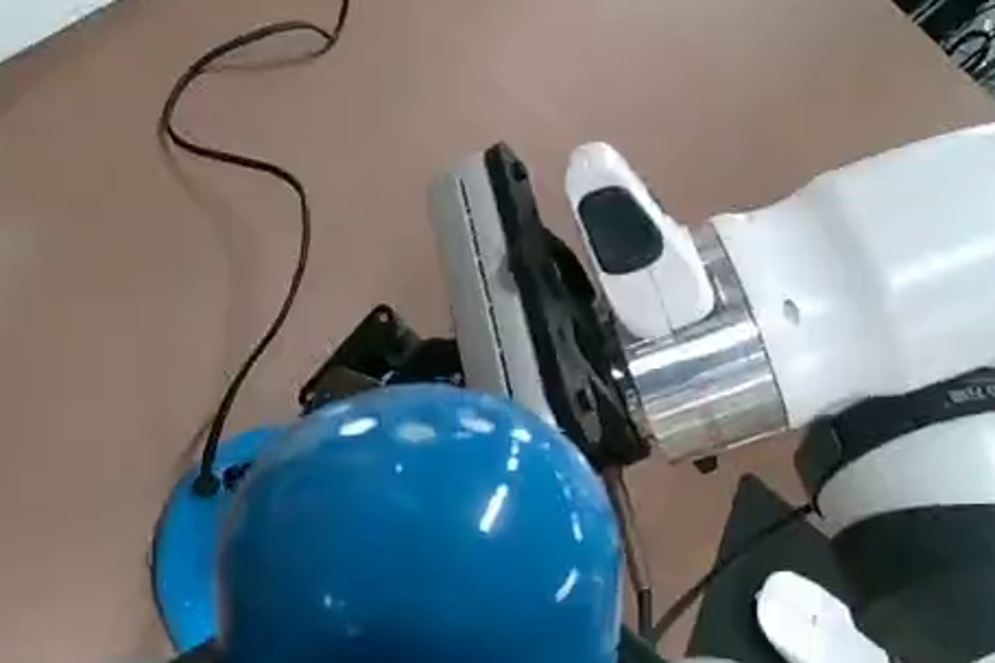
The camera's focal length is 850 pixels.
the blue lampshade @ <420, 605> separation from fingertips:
0.053 m.
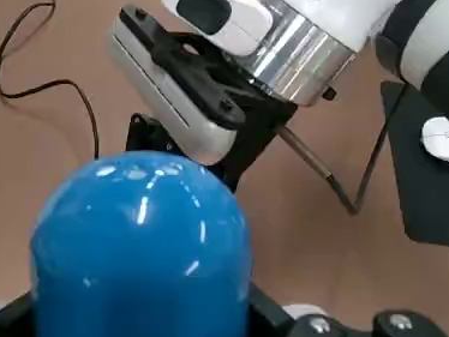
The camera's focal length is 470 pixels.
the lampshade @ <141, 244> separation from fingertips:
0.054 m.
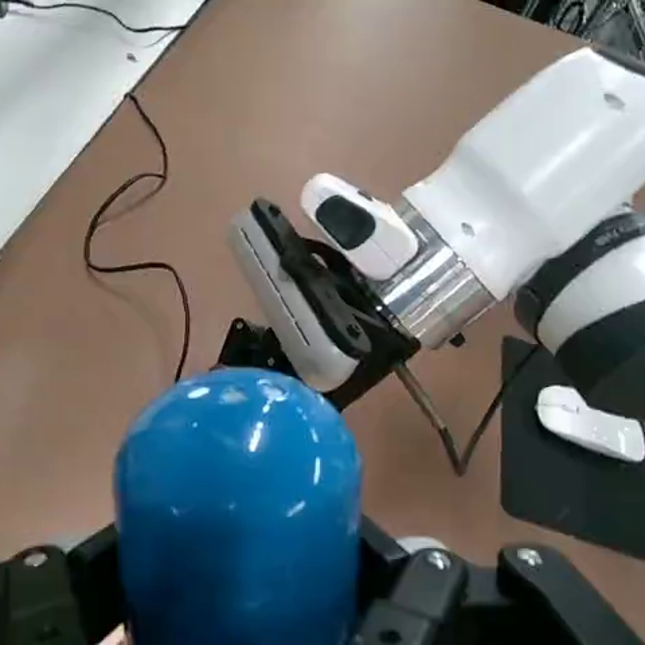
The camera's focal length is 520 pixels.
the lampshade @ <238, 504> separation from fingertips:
0.056 m.
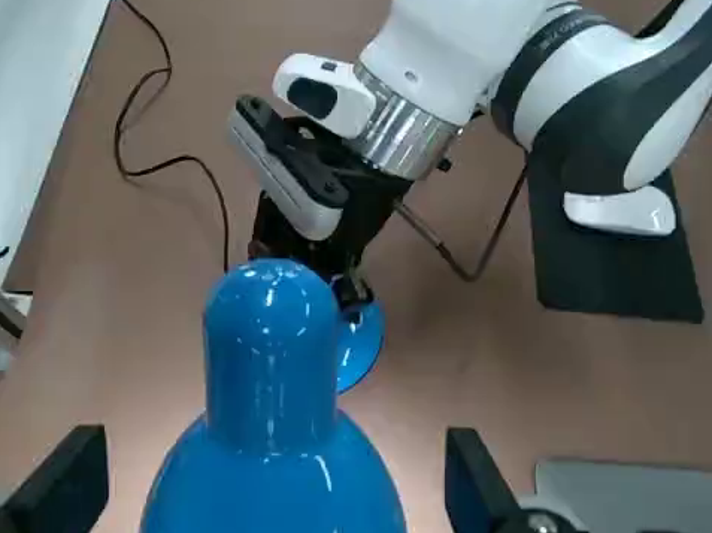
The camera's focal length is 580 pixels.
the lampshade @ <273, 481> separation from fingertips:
0.018 m.
